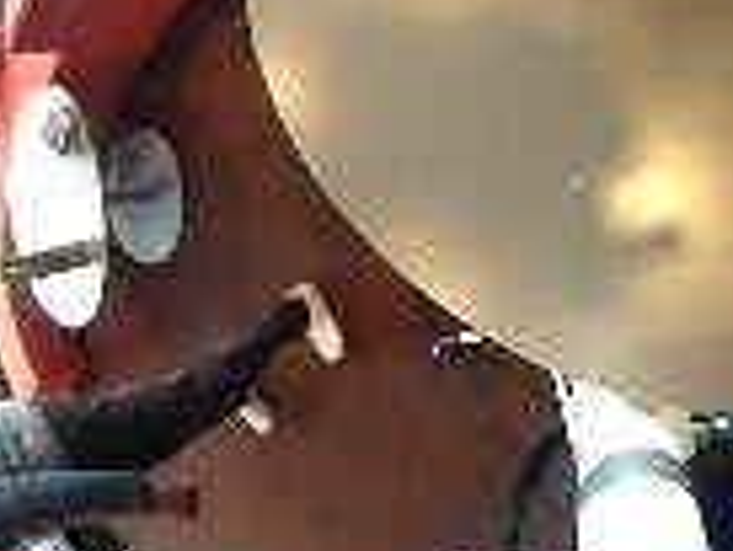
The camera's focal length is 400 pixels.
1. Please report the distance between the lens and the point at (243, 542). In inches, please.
73.6 inches
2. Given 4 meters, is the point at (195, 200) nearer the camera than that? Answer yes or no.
yes
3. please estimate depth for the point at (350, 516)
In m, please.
1.460 meters
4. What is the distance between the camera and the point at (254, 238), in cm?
138.1 centimeters
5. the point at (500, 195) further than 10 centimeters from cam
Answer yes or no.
yes
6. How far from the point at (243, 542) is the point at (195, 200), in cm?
178.3 centimeters
